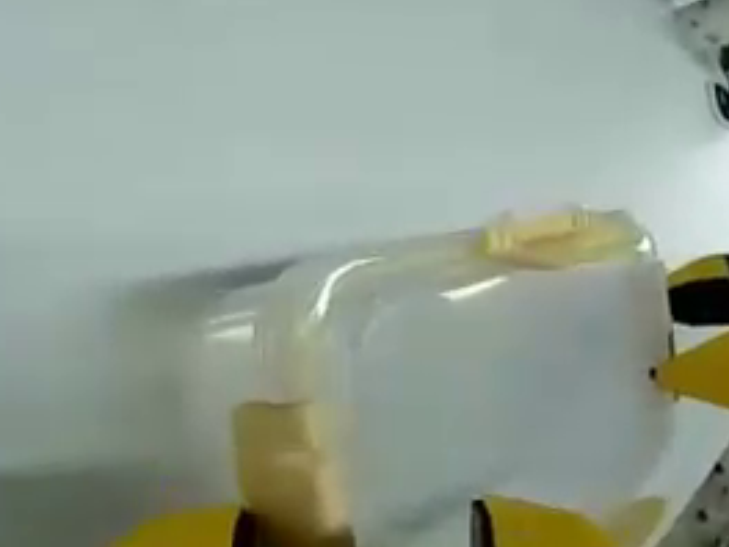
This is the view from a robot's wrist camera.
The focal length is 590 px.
Tell me the distance from the camera to the spot at pixel x=156, y=40. Round it. approx. 16 centimetres
Tell me the distance from the camera to the spot at pixel x=111, y=426. Round it. approx. 14 centimetres
Tell me the distance from the camera to the yellow latch at x=291, y=515. Round it. approx. 10 centimetres
Tell me the distance from the camera to the spot at pixel x=175, y=145. Round it. approx. 17 centimetres
Tell me the distance from the camera to the spot at pixel x=92, y=424. Round it. approx. 14 centimetres
Tell me the distance from the camera to the spot at pixel x=100, y=399. Round it. approx. 14 centimetres
